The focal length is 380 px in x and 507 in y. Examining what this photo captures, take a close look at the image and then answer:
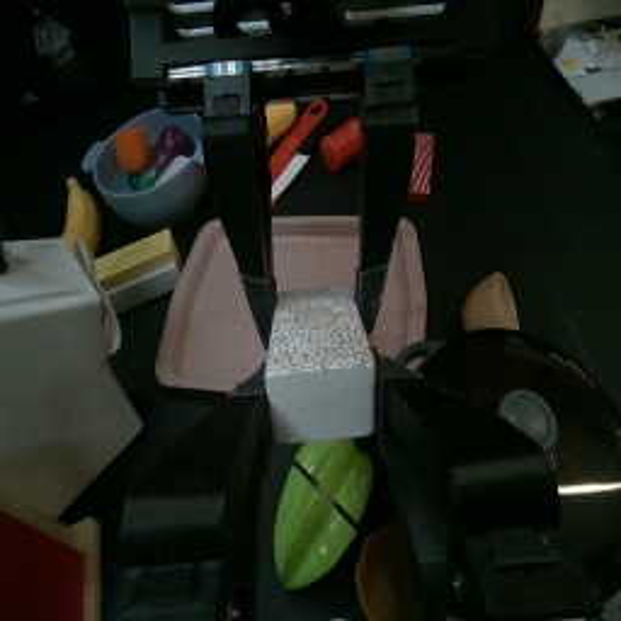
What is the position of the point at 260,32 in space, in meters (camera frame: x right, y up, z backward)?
(-0.015, 0.061, -0.109)

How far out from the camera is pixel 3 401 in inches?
9.28

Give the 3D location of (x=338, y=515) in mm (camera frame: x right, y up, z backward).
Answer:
(17, -94, -236)

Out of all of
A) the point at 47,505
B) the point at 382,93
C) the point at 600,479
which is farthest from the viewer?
the point at 47,505

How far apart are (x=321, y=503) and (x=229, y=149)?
7.15 inches

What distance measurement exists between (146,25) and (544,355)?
25.5cm

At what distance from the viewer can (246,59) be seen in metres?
0.109

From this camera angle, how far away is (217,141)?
104 millimetres

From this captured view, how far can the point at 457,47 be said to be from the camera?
0.347ft

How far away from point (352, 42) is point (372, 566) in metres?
0.220

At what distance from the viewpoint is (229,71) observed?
0.108m

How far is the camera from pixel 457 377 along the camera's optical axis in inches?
9.53

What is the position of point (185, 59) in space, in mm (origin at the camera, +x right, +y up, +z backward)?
(-37, 56, -112)

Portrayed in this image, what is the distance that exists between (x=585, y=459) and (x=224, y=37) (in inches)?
9.52

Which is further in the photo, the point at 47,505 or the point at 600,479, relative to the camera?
the point at 47,505

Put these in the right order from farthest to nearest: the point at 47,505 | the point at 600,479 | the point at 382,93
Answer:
the point at 47,505 > the point at 600,479 > the point at 382,93

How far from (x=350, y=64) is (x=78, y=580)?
0.304 meters

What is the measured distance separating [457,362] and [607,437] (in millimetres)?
87

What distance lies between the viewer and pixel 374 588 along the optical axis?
0.759 feet

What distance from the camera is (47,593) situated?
9.29 inches

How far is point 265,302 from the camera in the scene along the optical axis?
0.123 meters
